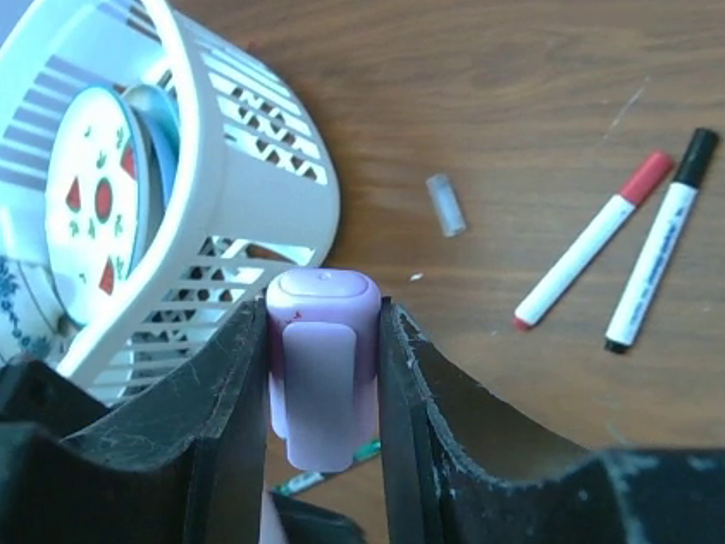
depth from camera for the spot at x=627, y=37 -> 0.381m
Now find how far the spot at x=69, y=259 is from the spot at x=627, y=37. -> 0.498m
Does the camera see the spot at x=267, y=228 at a greater distance than the spot at x=124, y=117? (Y/N) -> N
What is the distance between the camera and the spot at x=655, y=369? -> 0.352m
